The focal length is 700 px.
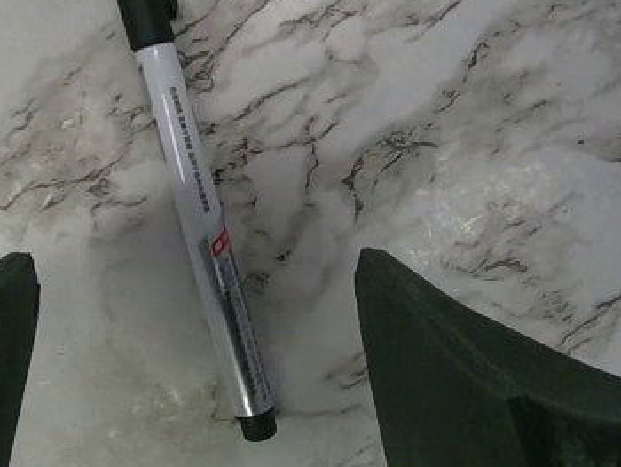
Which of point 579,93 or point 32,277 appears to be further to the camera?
point 579,93

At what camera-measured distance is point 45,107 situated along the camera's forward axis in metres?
0.167

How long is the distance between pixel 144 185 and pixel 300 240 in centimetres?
4.2

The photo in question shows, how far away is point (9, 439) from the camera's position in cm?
12.3

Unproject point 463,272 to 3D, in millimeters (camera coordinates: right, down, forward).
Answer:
(38, 9, 182)

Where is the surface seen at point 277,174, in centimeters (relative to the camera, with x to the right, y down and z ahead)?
(-0.8, -1.5, 17.4)

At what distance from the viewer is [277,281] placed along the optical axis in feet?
0.587

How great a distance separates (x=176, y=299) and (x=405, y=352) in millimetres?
83

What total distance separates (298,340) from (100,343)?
0.052 meters

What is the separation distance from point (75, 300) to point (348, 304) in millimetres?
70

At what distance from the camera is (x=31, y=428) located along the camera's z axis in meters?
0.182

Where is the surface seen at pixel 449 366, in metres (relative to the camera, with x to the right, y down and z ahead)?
(0.017, 0.016, 0.091)

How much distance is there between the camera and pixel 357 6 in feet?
0.553

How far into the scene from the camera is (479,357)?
0.092 meters

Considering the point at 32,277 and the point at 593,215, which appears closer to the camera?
the point at 32,277

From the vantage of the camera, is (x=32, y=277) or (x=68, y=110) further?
(x=68, y=110)

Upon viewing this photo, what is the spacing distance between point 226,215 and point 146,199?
0.021m

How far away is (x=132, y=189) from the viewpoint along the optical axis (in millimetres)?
172

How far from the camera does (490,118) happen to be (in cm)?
17.5

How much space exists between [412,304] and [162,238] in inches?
3.27

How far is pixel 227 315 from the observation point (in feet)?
0.565
